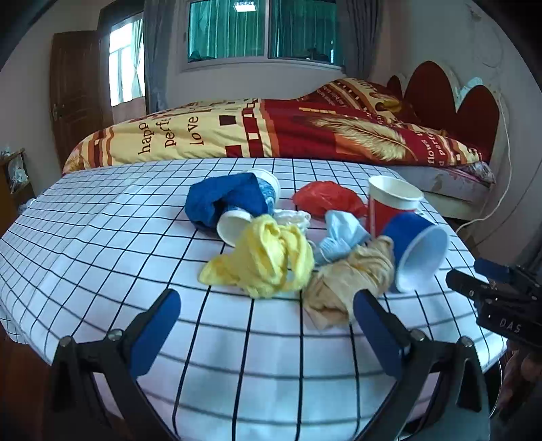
### Tell me if the tan crumpled wad at [345, 289] is nearer to the camera than 20 cm. Reply YES or NO.
YES

### which one closer to camera, the bed at [305, 136] or the yellow crumpled bag at [267, 261]? Answer in a sentence.
Comparing how far the bed at [305, 136] and the yellow crumpled bag at [267, 261] are from the camera, the nearer is the yellow crumpled bag.

### Does the red plastic scrap at [325, 199] lie farther from the camera than the blue cloth-like wad at [224, 199]? Reply YES or NO.
YES

### What's the camera's distance to the pale blue mask at [342, 233]? A rough figure will do. Answer in a sentence.
Along the camera's viewing axis, the pale blue mask at [342, 233] is 21 cm out.

### In this picture, how far from the camera is the checked tabletop at [102, 244]? A rough figure will do. Answer in a sentence.
The checked tabletop at [102, 244] has a depth from the camera of 24 cm.

### Calculate the distance from the pale blue mask at [342, 233] to the checked tabletop at [102, 244]. A rough figure will do. Answer in a sentence.
The Euclidean distance from the pale blue mask at [342, 233] to the checked tabletop at [102, 244] measures 33 cm.

### what depth is point [356, 172] at
A rough figure will do. Tell me briefly.
Along the camera's viewing axis, point [356, 172] is 45 cm out.

### Is point [411, 271] set back farther from the camera than point [269, 88]? Reply YES or NO.
NO

